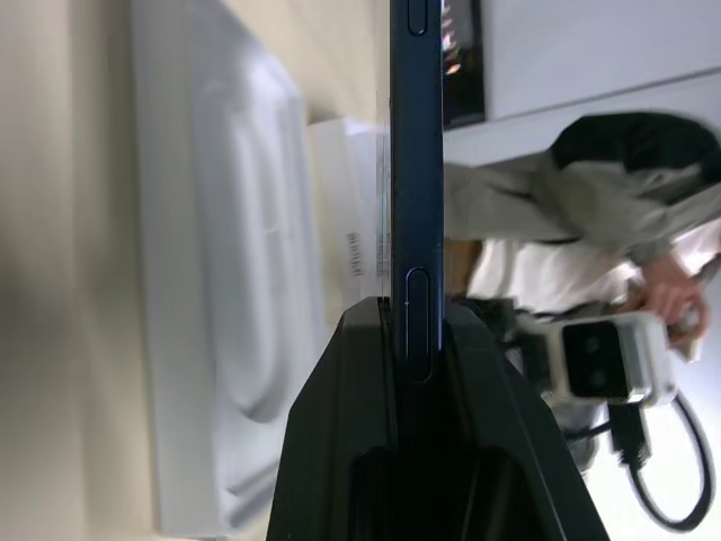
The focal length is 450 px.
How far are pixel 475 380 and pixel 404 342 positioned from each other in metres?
0.012

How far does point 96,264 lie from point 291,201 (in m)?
0.136

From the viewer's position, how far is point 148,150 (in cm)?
14.0

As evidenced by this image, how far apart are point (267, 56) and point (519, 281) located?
0.742 metres

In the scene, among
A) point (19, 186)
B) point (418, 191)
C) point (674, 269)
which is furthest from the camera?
point (674, 269)

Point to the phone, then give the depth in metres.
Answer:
(417, 169), 0.072 metres

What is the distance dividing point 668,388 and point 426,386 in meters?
0.210

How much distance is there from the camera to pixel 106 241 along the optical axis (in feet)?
0.392

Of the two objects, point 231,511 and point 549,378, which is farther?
point 549,378

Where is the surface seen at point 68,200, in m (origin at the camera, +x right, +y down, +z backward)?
(-0.074, -0.018, -0.109)

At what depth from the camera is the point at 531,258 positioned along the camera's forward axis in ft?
2.824

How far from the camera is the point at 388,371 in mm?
67

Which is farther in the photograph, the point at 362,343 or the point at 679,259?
the point at 679,259

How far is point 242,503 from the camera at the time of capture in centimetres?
15.1

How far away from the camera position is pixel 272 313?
8.07 inches

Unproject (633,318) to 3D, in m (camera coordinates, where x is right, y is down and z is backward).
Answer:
(0.140, 0.024, -0.225)

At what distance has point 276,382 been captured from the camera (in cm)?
19.7

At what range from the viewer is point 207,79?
178 millimetres
